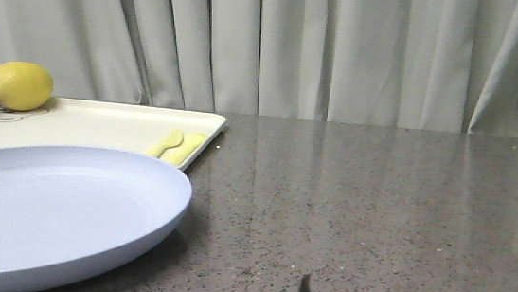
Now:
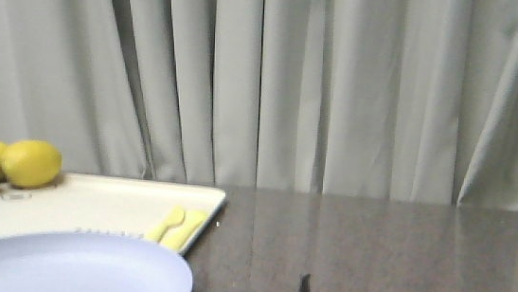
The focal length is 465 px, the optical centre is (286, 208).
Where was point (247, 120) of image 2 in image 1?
[248, 42]
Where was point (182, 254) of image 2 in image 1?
[182, 169]
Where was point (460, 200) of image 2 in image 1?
[471, 128]
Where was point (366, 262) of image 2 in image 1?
[372, 182]
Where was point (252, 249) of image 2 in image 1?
[254, 170]
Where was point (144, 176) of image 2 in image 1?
[140, 103]
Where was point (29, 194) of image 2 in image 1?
[20, 117]
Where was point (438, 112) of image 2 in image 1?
[452, 30]
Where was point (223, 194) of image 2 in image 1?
[222, 119]
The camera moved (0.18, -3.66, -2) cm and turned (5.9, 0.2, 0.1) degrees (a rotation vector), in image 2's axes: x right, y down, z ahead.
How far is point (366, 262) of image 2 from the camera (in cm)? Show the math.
In image 1: (372, 182)
Lens distortion: small
Without the rotation = (372, 182) rotated by (-5.9, -0.2, -0.1) degrees = (370, 230)
Parallax in y = 230 − 262 = -32 px
Pixels from centre = 230 − 208 = 22 px
Depth = (focal length × move down − pixels from centre × move ahead) / parallax = (465 × (-3.66) − 22 × (-2)) / (-32) = (-1701.9 − (-44)) / (-32) = -1657.9 / (-32) = 51.8 cm
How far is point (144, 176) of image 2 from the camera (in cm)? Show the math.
In image 1: (140, 103)
Lens distortion: small
Without the rotation = (140, 103) rotated by (-5.9, -0.2, -0.1) degrees = (141, 153)
Parallax in y = 153 − 176 = -23 px
Pixels from centre = 153 − 208 = -55 px
Depth = (focal length × move down − pixels from centre × move ahead) / parallax = (465 × (-3.66) − (-55) × (-2)) / (-23) = (-1701.9 − 110) / (-23) = -1811.9 / (-23) = 78.8 cm
